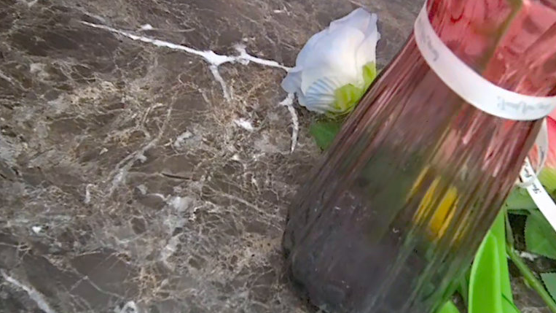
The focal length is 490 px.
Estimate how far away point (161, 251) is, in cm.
27.9
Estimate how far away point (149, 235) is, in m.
0.283
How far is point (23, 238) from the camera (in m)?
0.260
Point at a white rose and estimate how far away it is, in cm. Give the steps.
Position in the image: (329, 79)
Endpoints: (308, 108), (371, 13)
Span in pixels = sqrt((371 - 308)^2 + (108 - 13)^2) = 114 px
Real span: about 7.7 cm
Distance = focal length * real span / span in pixels = 490 * 7.7 / 114 = 33.1 cm
